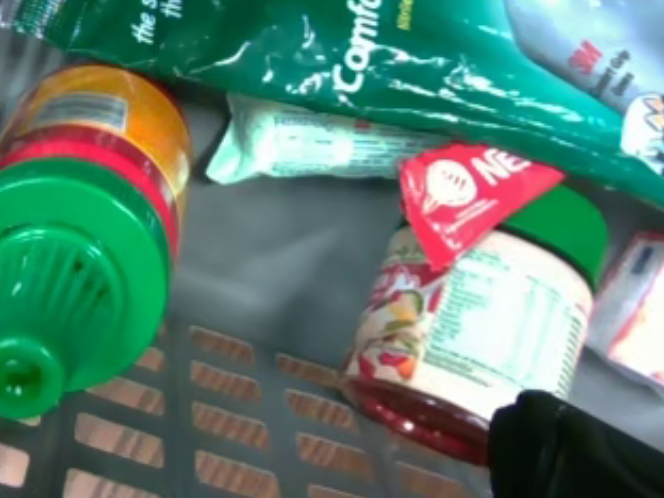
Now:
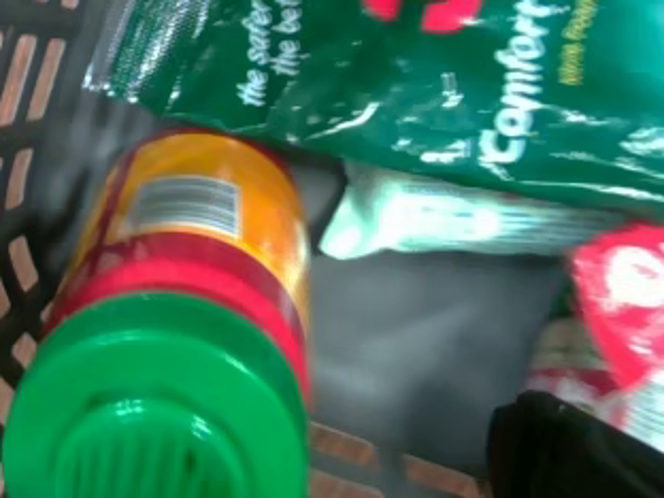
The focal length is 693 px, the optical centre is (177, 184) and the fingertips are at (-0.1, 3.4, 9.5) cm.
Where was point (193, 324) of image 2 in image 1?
[85, 176]
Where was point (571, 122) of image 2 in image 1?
[404, 60]
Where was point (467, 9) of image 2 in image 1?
out of view
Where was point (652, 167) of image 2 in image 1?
[465, 97]
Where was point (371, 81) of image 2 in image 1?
[245, 24]
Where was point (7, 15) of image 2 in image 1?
out of view
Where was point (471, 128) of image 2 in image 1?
[324, 63]
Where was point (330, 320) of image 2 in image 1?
[215, 240]
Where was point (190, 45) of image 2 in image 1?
out of view
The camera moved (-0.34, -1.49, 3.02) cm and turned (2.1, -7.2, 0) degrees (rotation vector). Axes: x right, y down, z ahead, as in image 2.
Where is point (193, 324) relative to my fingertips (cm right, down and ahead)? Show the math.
Same point in image 1: (85, 176)
Lens distortion: small
Without the rotation = (85, 176) rotated by (-2.1, 7.2, 0) degrees = (173, 201)
Disparity in y = 201 - 324 = -123 px
Pixels from centre = 201 - 184 = 17 px
Depth = (focal length × move down - pixels from centre × move ahead) / disparity = (693 × (-1.49) - 17 × 3.02) / (-123) = (-1032.57 - 51.34) / (-123) = -1083.91 / (-123) = 8.8 cm
Right of the camera = (x - centre x) × depth / focal length = (193 - 177) × 8.8 / 693 = 0.2 cm
Down from the camera = (y - centre y) × depth / focal length = (324 - 184) × 8.8 / 693 = 1.8 cm
From the fingertips = (right, down, depth) - fingertips = (0.2, 1.8, 8.8) - (-0.1, 3.4, 9.5) = (0.3, -1.6, -0.7) cm
Between the fingers? maybe
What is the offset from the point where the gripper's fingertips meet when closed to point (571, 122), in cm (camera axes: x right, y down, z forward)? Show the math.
Same point in image 1: (404, 60)
Lens distortion: small
Without the rotation = (404, 60) rotated by (-2.1, 7.2, 0) degrees = (503, 80)
Disparity in x = 503 - 571 = -68 px
Pixels from centre = 503 - 177 = 326 px
Depth = (focal length × move right - pixels from centre × move ahead) / disparity = (693 × (-0.34) - 326 × 3.02) / (-68) = (-235.62 - 984.52) / (-68) = -1220.14 / (-68) = 17.9 cm
Right of the camera = (x - centre x) × depth / focal length = (571 - 177) × 17.9 / 693 = 10.2 cm
Down from the camera = (y - centre y) × depth / focal length = (122 - 184) × 17.9 / 693 = -1.6 cm
From the fingertips = (right, down, depth) - fingertips = (10.2, -1.6, 17.9) - (-0.1, 3.4, 9.5) = (10.3, -5.0, 8.4) cm
Between the fingers? no
